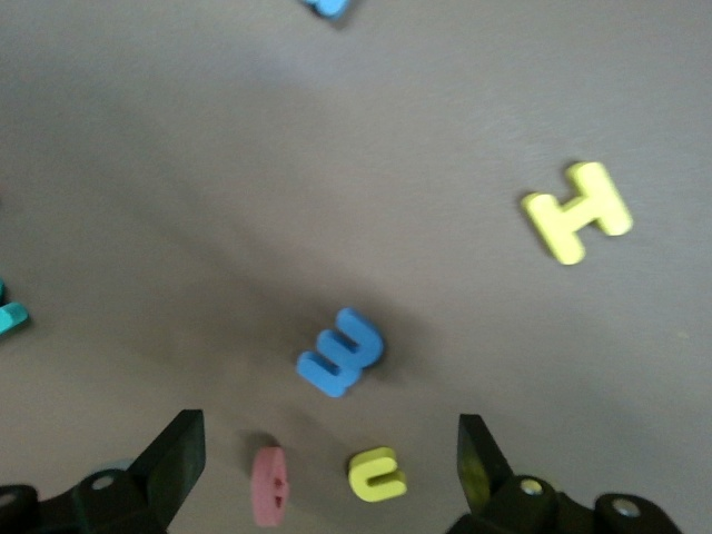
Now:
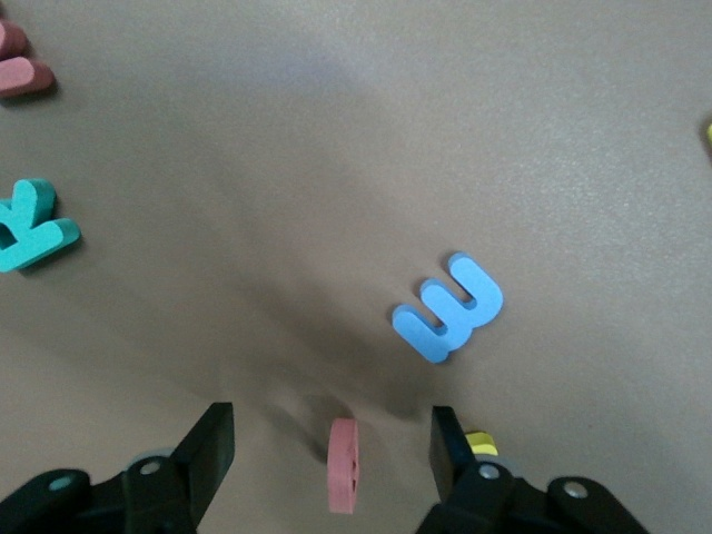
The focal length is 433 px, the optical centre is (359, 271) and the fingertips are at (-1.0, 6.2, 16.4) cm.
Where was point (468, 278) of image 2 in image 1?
[352, 328]
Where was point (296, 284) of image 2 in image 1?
[218, 340]
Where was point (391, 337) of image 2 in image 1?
[298, 378]
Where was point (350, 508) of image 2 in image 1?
[274, 522]
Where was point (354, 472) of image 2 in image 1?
[279, 490]
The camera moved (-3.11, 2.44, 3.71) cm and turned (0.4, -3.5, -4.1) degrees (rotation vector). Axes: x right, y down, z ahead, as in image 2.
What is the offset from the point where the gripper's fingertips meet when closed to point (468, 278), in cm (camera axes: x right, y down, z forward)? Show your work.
Match in image 1: (352, 328)
Lens distortion: small
With the camera's turn undone = (352, 328) rotated by (-0.4, 3.5, 4.1) degrees = (374, 331)
Parallax in x = 374 - 468 = -94 px
Pixels from centre = 374 - 359 = 15 px
Depth = (focal length * move right - pixels from centre * move ahead) / parallax = (433 * (-3.11) - 15 * 3.71) / (-94) = (-1346.63 - 55.65) / (-94) = -1402.28 / (-94) = 14.9 cm
Right of the camera = (x - centre x) * depth / focal length = (468 - 359) * 14.9 / 433 = 3.8 cm
Down from the camera = (y - centre y) * depth / focal length = (278 - 271) * 14.9 / 433 = 0.2 cm
Offset = (right, down, depth) - fingertips = (3.8, 0.2, 14.9) - (-1.0, 6.2, 16.4) = (4.8, -6.0, -1.5) cm
Would closing now pinch that exact spot? no
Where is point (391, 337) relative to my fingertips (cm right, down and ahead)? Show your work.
Match in image 1: (298, 378)
Lens distortion: small
With the camera's turn undone = (298, 378) rotated by (-0.4, 3.5, 4.1) degrees = (317, 377)
Parallax in x = 317 - 391 = -74 px
Pixels from centre = 317 - 359 = -42 px
Depth = (focal length * move right - pixels from centre * move ahead) / parallax = (433 * (-3.11) - (-42) * 3.71) / (-74) = (-1346.63 - (-155.82)) / (-74) = -1190.81 / (-74) = 16.1 cm
Right of the camera = (x - centre x) * depth / focal length = (391 - 359) * 16.1 / 433 = 1.2 cm
Down from the camera = (y - centre y) * depth / focal length = (337 - 271) * 16.1 / 433 = 2.5 cm
Offset = (right, down, depth) - fingertips = (1.2, 2.5, 16.1) - (-1.0, 6.2, 16.4) = (2.2, -3.7, -0.3) cm
Would closing now pinch that exact spot? no
